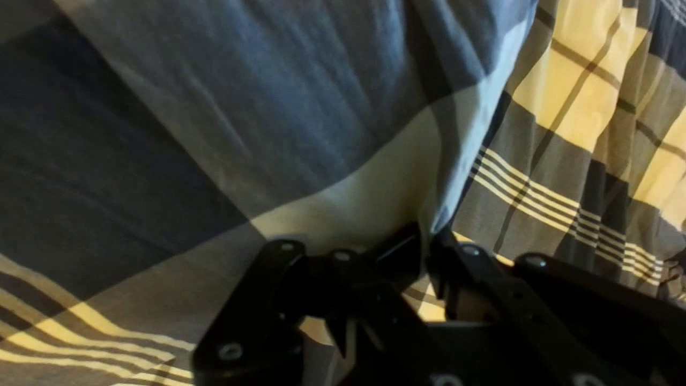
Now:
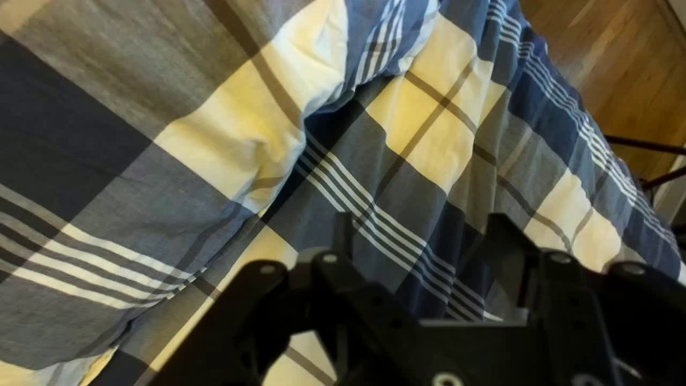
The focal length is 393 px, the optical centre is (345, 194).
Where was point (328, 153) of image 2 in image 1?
[486, 150]
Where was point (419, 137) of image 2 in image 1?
[566, 107]
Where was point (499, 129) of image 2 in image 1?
[639, 76]
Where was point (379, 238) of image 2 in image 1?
[537, 209]
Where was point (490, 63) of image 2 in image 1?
[633, 10]
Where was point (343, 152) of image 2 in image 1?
[499, 145]
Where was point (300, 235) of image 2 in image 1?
[476, 227]
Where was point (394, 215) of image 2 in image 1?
[547, 185]
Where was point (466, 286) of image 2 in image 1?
[609, 228]
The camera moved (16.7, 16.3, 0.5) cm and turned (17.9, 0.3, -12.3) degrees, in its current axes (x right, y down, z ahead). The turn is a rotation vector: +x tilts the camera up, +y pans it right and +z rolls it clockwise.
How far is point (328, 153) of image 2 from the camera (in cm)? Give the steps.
In image 1: (486, 150)
Lens distortion: small
Without the rotation = (486, 150) rotated by (-17.9, -0.3, 12.3) degrees = (480, 305)
Disparity in x = 480 − 328 = 152 px
Pixels from centre = 480 − 345 = 135 px
Depth = (focal length × move right − pixels from centre × move ahead) / disparity = (393 × 16.7 − 135 × 0.5) / 152 = (6563.1 − 67.5) / 152 = 6495.6 / 152 = 42.7 cm
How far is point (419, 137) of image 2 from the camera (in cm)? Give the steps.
In image 1: (566, 107)
Lens distortion: small
Without the rotation = (566, 107) rotated by (-17.9, -0.3, 12.3) degrees = (563, 279)
Disparity in x = 563 − 419 = 144 px
Pixels from centre = 563 − 345 = 218 px
Depth = (focal length × move right − pixels from centre × move ahead) / disparity = (393 × 16.7 − 218 × 0.5) / 144 = (6563.1 − 109) / 144 = 6454.1 / 144 = 44.8 cm
